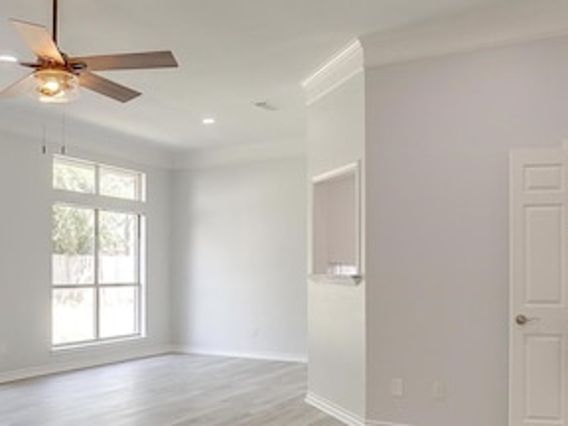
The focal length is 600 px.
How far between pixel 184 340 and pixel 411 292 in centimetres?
561

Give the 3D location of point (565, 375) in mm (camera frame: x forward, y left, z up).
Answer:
(4330, -1949, -1159)

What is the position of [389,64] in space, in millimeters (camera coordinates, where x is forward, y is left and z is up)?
(5071, -813, 1167)

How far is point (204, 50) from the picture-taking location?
17.2ft

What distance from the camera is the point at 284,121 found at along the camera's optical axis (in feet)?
25.6

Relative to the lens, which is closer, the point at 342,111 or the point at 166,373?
the point at 342,111

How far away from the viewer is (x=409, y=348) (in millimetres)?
4798

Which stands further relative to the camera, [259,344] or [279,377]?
[259,344]

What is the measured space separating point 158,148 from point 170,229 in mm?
1349

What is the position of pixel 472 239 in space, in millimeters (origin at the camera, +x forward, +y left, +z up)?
(4694, -1395, -222)

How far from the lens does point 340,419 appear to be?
524cm

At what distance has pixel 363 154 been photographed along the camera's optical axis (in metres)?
5.12

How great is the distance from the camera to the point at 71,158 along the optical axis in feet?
26.3

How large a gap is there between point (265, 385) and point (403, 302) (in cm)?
261

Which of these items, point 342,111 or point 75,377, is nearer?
point 342,111

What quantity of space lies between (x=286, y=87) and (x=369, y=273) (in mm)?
2350

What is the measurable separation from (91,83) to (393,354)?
306cm

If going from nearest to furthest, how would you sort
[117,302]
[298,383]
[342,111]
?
[342,111] < [298,383] < [117,302]

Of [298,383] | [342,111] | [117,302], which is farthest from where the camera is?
[117,302]

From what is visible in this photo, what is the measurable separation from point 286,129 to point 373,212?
11.5 ft

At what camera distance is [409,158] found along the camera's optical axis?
4950 mm

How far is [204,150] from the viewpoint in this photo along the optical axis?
9.56m

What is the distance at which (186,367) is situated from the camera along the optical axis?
7.97 m
